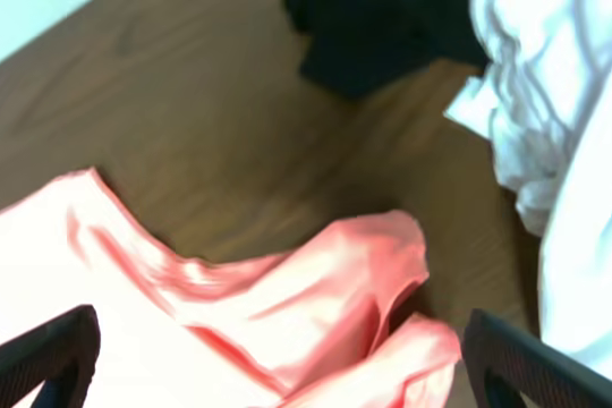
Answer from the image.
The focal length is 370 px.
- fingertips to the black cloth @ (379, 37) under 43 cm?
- Yes
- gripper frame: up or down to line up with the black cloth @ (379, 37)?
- Up
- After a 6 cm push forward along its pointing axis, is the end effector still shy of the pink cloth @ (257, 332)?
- Yes
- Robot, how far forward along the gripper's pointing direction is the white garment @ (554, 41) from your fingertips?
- 15.3 cm
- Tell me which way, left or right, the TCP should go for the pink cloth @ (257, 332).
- Left
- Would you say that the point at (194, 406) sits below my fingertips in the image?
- Yes
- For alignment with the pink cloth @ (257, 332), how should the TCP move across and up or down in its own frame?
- Left by 1.7 cm, then down by 12.2 cm
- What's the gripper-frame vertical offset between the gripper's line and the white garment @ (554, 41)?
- Up by 6.9 cm
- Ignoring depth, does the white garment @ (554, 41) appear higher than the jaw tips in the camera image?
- Yes
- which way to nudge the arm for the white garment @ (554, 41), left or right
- Right
